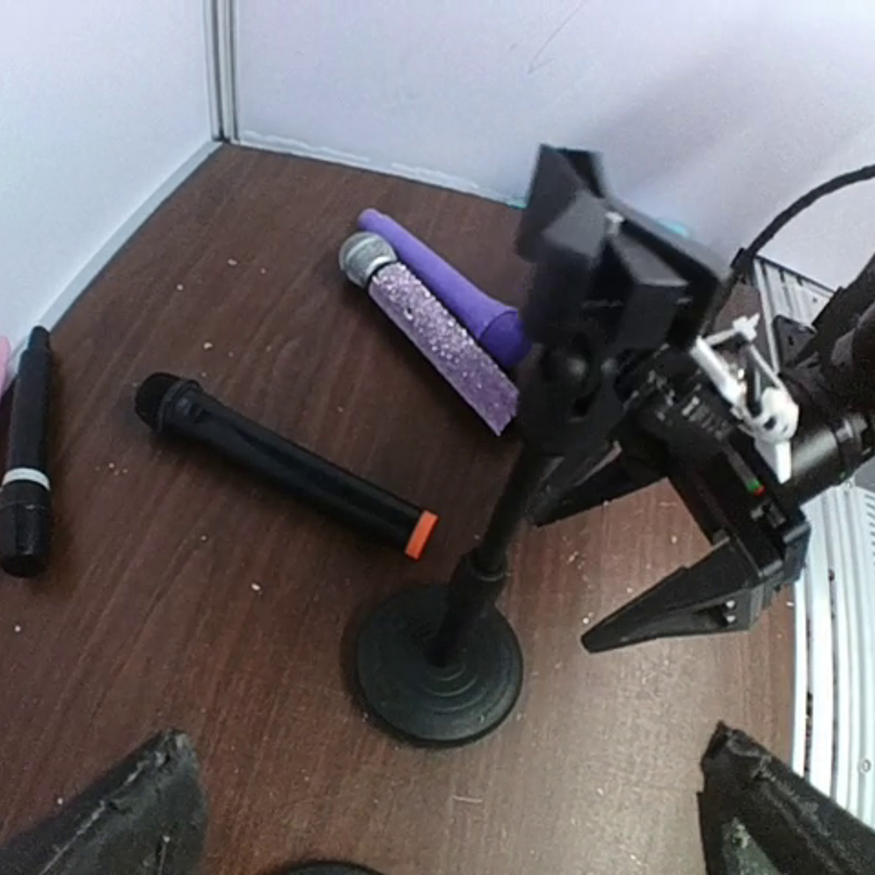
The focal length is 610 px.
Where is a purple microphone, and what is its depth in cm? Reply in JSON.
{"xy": [370, 265], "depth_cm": 52.7}
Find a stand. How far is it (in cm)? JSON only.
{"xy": [440, 660], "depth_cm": 36.2}
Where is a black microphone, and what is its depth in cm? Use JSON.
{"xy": [172, 405], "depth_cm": 41.1}
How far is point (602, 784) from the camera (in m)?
0.35
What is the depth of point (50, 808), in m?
0.29
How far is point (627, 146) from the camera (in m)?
0.65
